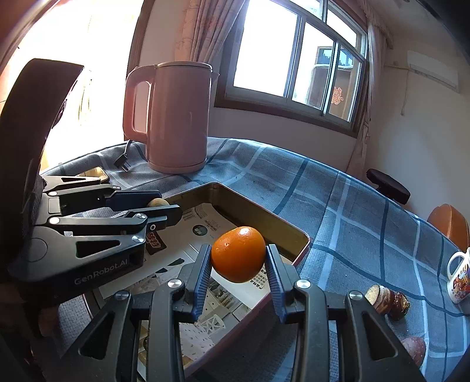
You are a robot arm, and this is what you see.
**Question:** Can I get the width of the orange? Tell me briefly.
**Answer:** Somewhere near 0.036 meters.

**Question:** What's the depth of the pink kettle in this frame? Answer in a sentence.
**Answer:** Its depth is about 0.325 meters.

